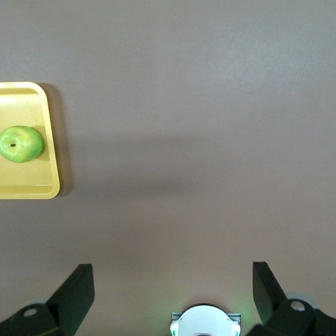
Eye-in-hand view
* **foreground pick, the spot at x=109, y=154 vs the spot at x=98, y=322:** the spot at x=109, y=154
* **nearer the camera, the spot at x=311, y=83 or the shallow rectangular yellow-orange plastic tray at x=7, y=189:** the spot at x=311, y=83
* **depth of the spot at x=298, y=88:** 54 centimetres
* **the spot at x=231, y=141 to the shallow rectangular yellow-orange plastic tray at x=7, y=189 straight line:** 55 centimetres
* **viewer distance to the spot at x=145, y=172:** 64 centimetres
